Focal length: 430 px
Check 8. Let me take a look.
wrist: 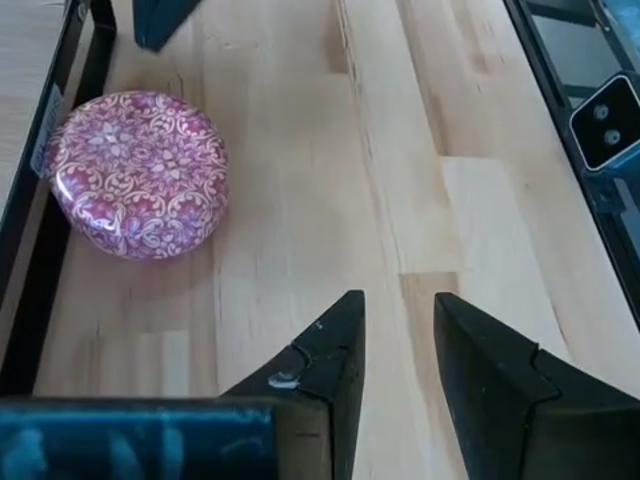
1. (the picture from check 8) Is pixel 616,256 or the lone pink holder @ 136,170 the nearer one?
The lone pink holder @ 136,170
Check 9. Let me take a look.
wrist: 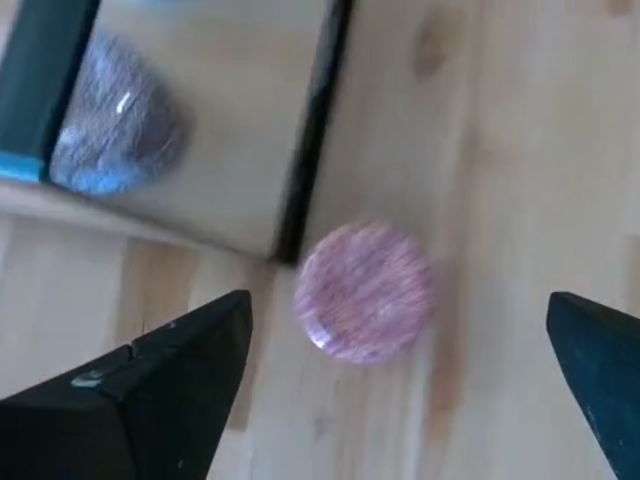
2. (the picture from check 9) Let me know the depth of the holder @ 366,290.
7.7 inches
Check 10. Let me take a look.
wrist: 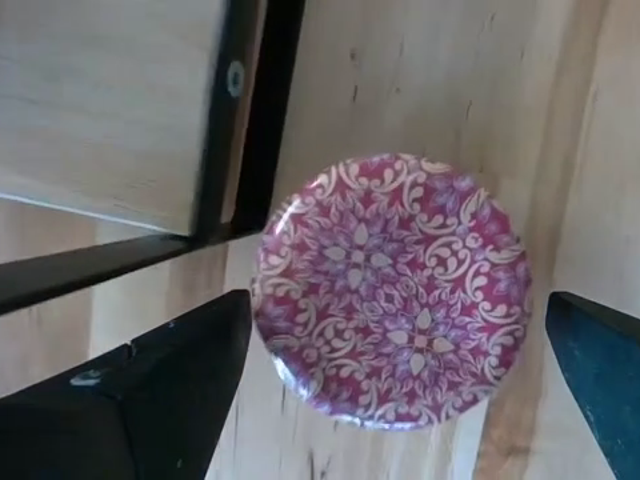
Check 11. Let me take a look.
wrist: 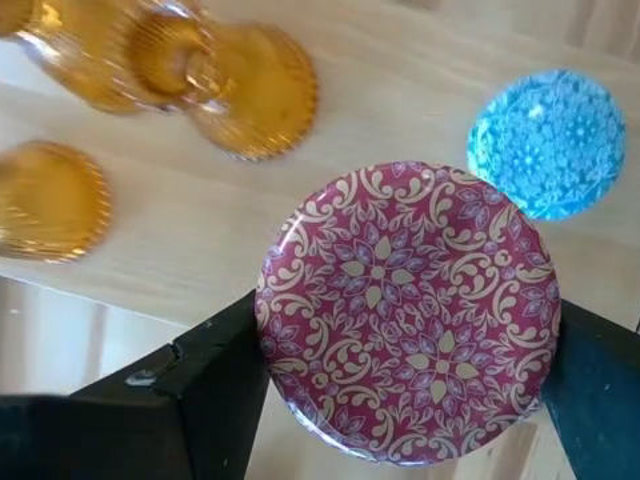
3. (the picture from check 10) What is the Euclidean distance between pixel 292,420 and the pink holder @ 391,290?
2.7 inches
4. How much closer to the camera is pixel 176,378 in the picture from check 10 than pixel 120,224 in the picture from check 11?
6.7 inches
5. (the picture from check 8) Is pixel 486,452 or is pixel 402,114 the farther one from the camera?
Pixel 402,114
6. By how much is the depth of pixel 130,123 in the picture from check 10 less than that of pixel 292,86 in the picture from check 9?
4.5 inches
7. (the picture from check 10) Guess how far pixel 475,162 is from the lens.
4.8 inches
